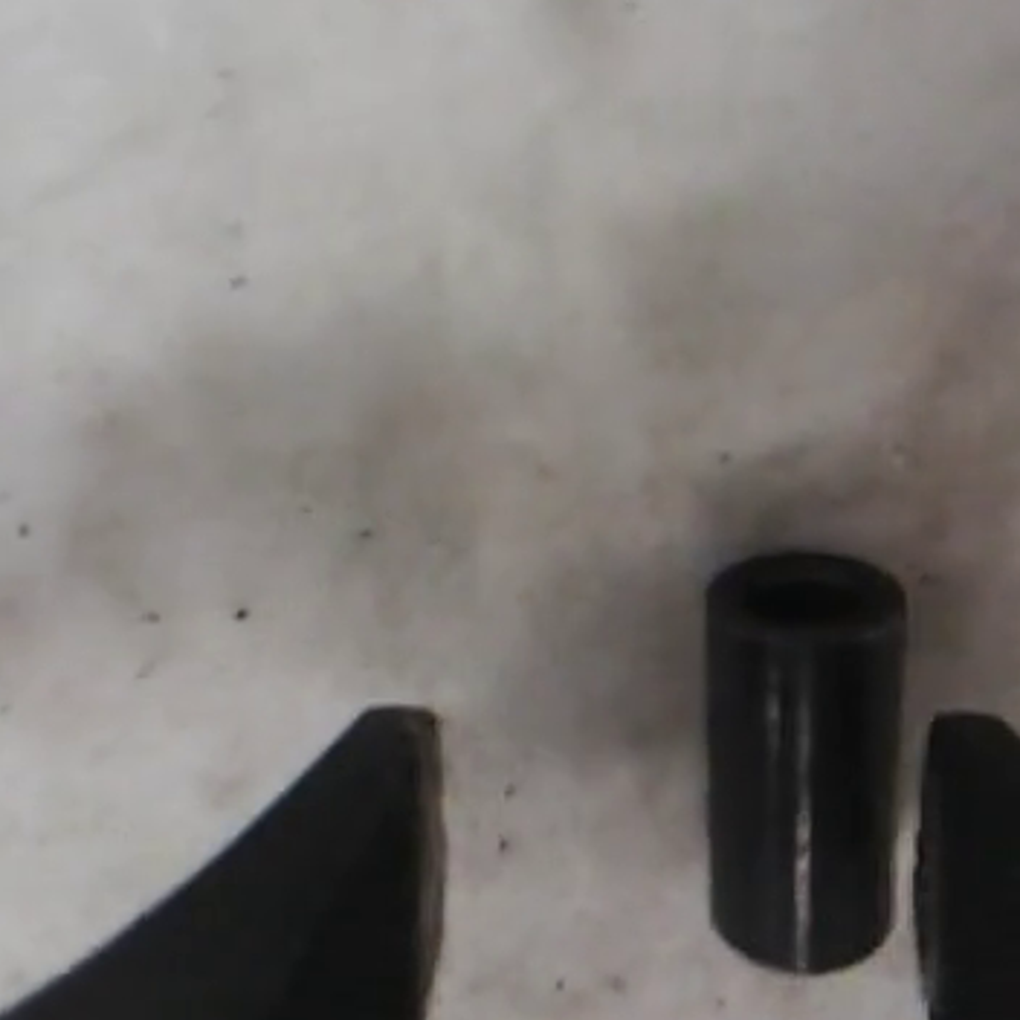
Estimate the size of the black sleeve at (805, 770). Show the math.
True size ≈ 3.7 cm
Edge pixels: (805, 554), (805, 972)
Size in the image = 972 - 554 = 418 px
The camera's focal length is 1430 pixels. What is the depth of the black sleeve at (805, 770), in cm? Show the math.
Distance from the camera = focal length × true size / size in the image = 1430 × 3.7 / 418 = 12.7 cm
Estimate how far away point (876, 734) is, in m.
0.122
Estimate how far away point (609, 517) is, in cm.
13.5
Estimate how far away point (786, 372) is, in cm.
13.2
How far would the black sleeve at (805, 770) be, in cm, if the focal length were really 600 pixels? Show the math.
Distance from the camera = focal length × true size / size in the image = 600 × 3.7 / 418 = 5.3 cm
